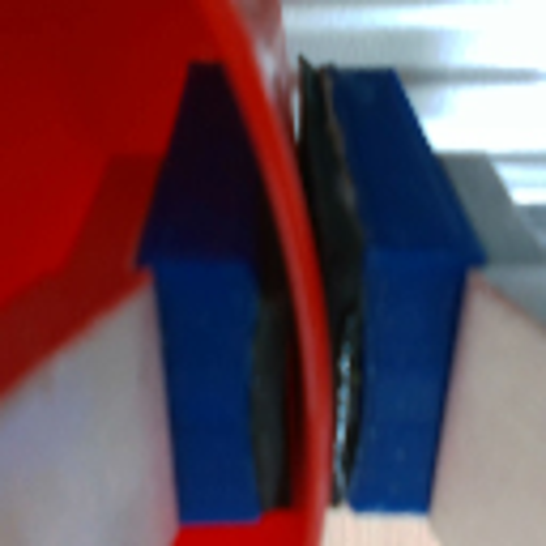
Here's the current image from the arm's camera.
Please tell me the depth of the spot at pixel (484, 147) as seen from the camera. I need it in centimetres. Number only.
24

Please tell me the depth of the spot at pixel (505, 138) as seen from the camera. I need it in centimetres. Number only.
24

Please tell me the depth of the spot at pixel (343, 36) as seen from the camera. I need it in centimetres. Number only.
23

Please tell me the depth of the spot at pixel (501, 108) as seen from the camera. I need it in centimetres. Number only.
23

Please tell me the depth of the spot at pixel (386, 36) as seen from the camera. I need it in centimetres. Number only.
23

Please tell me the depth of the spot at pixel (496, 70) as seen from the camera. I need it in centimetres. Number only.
23

